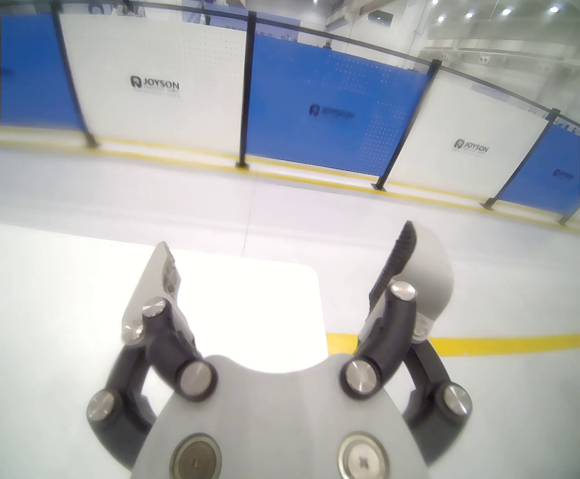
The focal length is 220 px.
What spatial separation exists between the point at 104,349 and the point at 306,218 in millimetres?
1435

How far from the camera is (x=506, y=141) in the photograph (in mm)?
1972

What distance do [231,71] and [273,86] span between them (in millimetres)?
339

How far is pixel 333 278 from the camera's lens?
1.281 m

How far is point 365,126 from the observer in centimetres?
191.5

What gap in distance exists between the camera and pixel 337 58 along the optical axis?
1.603 metres

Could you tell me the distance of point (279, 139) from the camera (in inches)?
78.02

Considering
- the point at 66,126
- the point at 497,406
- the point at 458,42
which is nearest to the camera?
the point at 497,406

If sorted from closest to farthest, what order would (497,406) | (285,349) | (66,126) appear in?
(285,349) → (497,406) → (66,126)

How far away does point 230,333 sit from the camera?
1.174 ft

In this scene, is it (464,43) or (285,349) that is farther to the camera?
(464,43)

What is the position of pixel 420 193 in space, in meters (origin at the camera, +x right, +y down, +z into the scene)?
(1.462, -0.404, 2.286)

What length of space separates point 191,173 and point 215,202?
1.497ft

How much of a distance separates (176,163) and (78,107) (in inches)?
40.19

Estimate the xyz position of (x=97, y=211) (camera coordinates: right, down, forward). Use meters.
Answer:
(-1.234, -0.132, 1.394)

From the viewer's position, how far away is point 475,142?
200.4 centimetres

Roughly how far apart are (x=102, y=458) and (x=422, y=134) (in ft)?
8.461

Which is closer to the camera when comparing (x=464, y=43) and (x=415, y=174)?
(x=464, y=43)

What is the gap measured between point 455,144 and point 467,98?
41.2 centimetres

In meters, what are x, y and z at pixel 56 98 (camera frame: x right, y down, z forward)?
(-2.030, -1.192, 1.765)

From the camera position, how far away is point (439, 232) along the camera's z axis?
1.824 meters

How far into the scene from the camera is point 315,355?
1.153 feet

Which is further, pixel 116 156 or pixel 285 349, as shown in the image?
pixel 116 156
